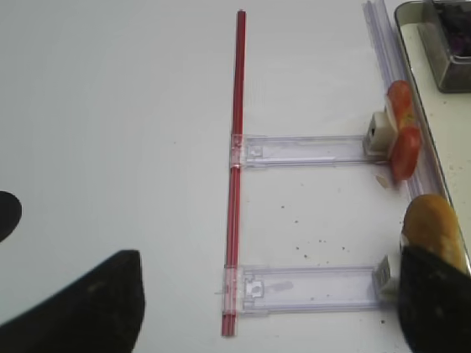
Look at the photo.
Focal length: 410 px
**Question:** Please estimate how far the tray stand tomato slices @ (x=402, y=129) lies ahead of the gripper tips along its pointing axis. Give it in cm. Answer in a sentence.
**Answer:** The forward distance from the fingertips along the gripper's axis to the tray stand tomato slices @ (x=402, y=129) is 24 cm.

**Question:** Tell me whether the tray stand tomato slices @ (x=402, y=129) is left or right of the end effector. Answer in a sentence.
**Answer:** Relative to my fingers, the tray stand tomato slices @ (x=402, y=129) is on my right.

